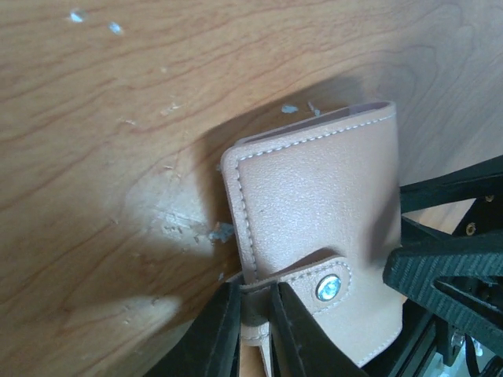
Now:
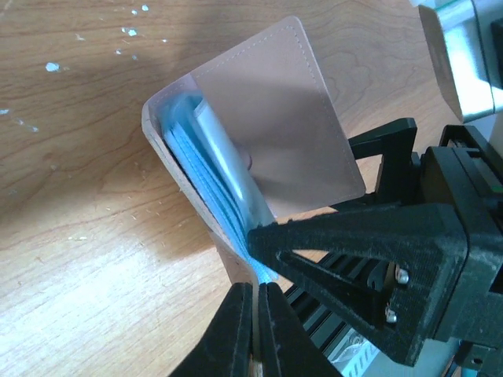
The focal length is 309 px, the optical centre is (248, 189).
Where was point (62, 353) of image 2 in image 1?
out of view
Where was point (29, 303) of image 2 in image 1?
out of view
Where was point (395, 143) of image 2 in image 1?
moved
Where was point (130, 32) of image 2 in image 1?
out of view
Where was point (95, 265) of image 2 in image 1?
out of view
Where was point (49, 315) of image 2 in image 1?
out of view
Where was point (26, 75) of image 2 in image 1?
out of view
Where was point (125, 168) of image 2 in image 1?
[114, 269]
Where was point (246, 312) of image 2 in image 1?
on the gripper
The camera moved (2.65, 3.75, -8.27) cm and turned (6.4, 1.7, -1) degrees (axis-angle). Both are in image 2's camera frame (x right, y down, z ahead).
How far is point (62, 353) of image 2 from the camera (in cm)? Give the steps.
In image 1: out of view, so can't triangulate
Depth ≈ 14.1 cm
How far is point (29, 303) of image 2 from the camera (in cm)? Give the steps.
In image 1: out of view, so can't triangulate
Depth ≈ 13.1 cm
